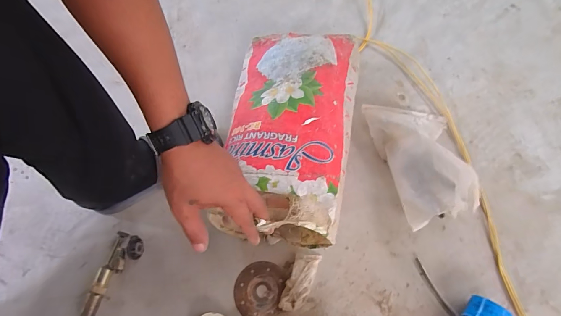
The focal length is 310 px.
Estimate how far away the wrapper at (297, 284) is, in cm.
50.8
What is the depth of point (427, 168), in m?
0.500
